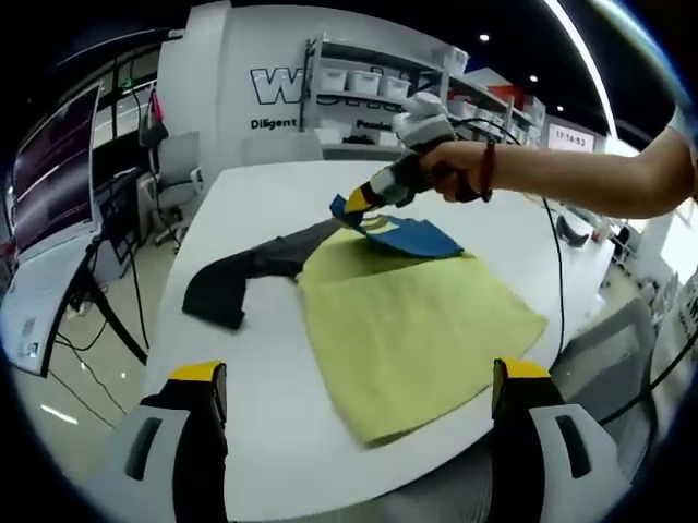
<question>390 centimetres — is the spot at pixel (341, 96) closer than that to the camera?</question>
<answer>yes</answer>
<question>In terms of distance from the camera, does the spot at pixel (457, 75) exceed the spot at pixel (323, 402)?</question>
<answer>yes</answer>
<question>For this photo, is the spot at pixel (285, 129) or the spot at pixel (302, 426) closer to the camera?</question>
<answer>the spot at pixel (302, 426)</answer>
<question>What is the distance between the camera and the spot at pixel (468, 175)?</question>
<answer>approximately 23.0 centimetres</answer>
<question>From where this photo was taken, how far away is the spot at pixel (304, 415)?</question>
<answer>approximately 18.7 centimetres</answer>
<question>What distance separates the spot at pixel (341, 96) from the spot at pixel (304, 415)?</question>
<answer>approximately 259.2 centimetres</answer>
